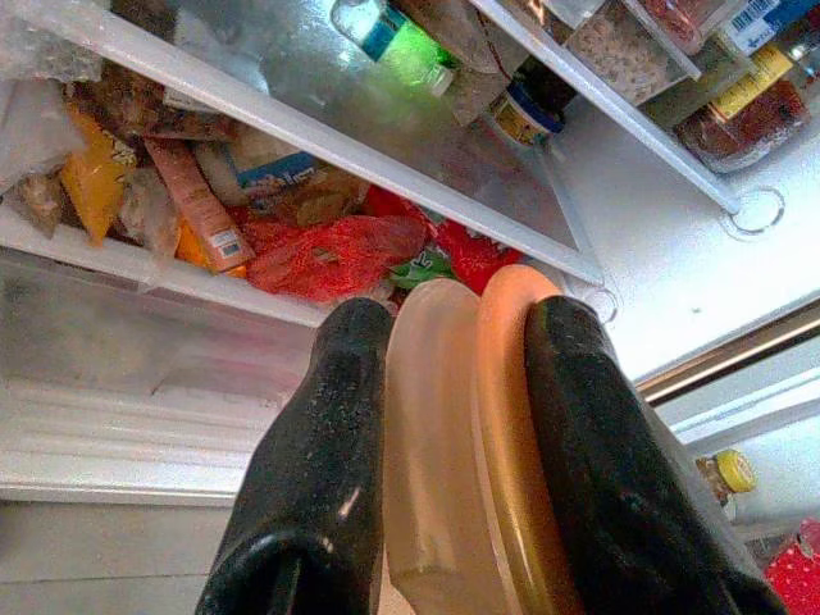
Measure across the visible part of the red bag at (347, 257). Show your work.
Real size ≈ 18.3 cm
Edges: (249, 263), (417, 254)
Apparent size = √((417 − 249)² + (263 − 254)²) = 168 px
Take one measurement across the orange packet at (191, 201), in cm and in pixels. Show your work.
Real size ≈ 3.6 cm
Edges: (178, 209), (211, 192)
Apparent size = √((211 − 178)² + (209 − 192)²) = 37 px
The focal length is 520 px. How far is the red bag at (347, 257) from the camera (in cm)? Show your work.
Distance from the camera = focal length × real size ÷ apparent size = 520 × 18.3 ÷ 168 = 56.6 cm
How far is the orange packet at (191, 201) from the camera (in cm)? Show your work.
Distance from the camera = focal length × real size ÷ apparent size = 520 × 3.6 ÷ 37 = 50.6 cm
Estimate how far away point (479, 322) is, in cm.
8.7
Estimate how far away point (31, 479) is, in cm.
59.1
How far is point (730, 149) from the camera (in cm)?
48.4
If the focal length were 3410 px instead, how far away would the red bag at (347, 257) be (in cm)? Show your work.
Distance from the camera = focal length × real size ÷ apparent size = 3410 × 18.3 ÷ 168 = 371.4 cm
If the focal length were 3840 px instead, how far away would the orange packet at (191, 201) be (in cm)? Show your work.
Distance from the camera = focal length × real size ÷ apparent size = 3840 × 3.6 ÷ 37 = 373.6 cm
